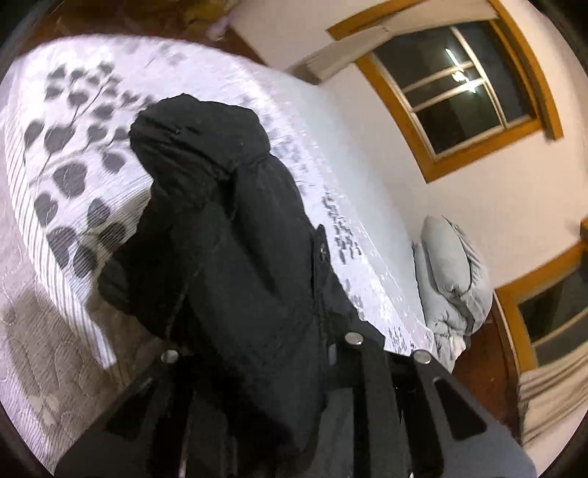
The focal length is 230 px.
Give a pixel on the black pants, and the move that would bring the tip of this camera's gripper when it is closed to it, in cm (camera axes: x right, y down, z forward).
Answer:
(228, 235), offset (-2.7, -3.7, -4.3)

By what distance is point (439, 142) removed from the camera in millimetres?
1638

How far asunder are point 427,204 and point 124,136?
2.27 meters

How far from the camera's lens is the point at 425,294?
106.3 cm

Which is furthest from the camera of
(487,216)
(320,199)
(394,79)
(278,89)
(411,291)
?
(487,216)

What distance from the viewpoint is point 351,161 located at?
0.85 m

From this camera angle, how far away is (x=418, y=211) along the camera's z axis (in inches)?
76.49

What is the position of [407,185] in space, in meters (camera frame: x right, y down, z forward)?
(1.028, -0.517, 1.861)

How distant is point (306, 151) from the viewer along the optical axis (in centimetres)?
46.6

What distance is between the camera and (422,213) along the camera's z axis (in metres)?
1.94

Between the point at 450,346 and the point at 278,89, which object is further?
the point at 450,346

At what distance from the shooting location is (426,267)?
3.850ft

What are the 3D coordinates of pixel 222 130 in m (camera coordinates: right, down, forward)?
(-0.035, -0.053, 0.095)

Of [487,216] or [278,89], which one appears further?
[487,216]

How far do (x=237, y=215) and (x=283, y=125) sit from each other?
0.40 m

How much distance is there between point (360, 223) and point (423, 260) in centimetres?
83.8

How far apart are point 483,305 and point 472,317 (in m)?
0.14

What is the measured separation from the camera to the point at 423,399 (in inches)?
1.92
